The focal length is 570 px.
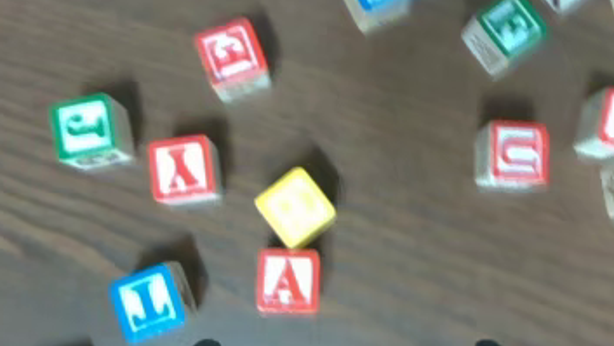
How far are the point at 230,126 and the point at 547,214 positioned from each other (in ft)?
0.607

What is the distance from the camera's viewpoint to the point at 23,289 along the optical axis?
31.1 centimetres

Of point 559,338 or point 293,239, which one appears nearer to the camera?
point 293,239

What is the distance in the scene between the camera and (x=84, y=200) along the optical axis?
12.47 inches

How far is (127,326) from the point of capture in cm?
27.8

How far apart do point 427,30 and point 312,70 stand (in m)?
0.071

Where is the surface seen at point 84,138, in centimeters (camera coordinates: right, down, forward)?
(-11.1, -1.7, 29.0)

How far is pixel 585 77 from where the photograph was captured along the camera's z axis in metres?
0.321

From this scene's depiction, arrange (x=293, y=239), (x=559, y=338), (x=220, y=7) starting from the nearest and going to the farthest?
(x=293, y=239) → (x=559, y=338) → (x=220, y=7)

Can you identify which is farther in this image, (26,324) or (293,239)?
(26,324)

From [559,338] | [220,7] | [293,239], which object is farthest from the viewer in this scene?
[220,7]

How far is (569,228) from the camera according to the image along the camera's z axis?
0.310 metres

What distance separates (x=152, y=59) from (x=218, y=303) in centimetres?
14.1

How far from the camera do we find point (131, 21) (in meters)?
0.329

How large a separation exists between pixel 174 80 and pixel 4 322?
0.519 feet

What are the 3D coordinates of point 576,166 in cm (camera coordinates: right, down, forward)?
(15.5, -0.4, 31.4)

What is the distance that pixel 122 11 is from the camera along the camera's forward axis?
0.330 metres

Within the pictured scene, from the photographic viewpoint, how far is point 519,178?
28.4 cm

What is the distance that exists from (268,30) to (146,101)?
0.262ft

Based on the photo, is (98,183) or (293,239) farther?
(98,183)

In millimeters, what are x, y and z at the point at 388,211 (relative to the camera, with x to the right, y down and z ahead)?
(46, 21, 313)

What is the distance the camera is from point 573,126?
0.317 meters

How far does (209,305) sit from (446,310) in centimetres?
12.9
